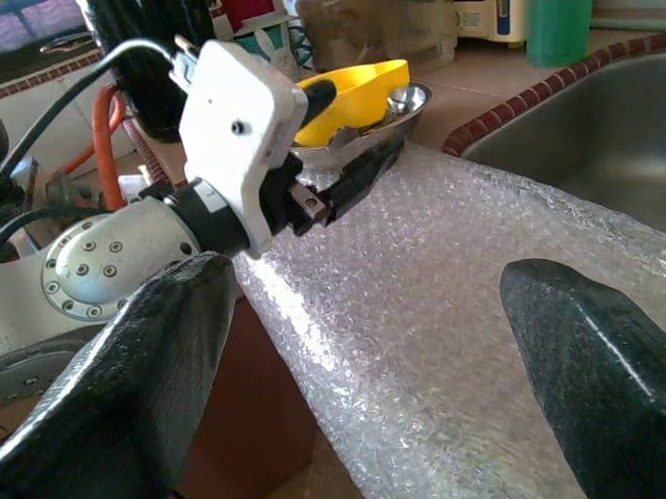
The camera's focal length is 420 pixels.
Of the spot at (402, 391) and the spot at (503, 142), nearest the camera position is the spot at (402, 391).
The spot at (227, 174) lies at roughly 19.3 cm from the camera.
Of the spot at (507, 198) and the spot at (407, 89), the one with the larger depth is the spot at (407, 89).
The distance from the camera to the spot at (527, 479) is 14.8 cm.
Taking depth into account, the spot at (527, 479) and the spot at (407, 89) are 30.8 cm apart.
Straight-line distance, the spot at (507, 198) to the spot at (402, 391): 14.3 cm.
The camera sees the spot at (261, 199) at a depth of 20.9 cm.
